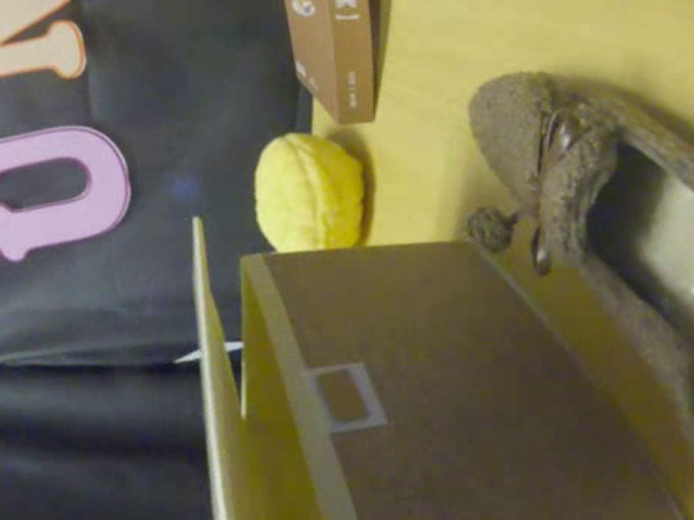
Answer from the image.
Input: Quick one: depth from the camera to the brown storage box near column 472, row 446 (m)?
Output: 0.179 m.
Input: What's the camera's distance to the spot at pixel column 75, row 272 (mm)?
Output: 990 mm.
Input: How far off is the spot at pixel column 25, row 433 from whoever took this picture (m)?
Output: 0.848 m.
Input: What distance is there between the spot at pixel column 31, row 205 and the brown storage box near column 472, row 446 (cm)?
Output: 99.7 cm.
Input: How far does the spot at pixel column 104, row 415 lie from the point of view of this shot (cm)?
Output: 94.1 cm.
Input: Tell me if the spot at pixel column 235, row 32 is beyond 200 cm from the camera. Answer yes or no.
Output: No.
